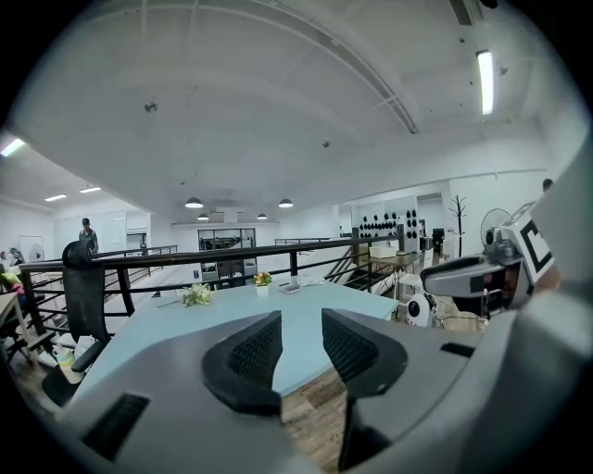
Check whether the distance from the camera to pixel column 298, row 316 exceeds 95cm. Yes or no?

No.

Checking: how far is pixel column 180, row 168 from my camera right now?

The depth is 303cm.

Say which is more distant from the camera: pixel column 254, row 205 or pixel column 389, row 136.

Pixel column 254, row 205.

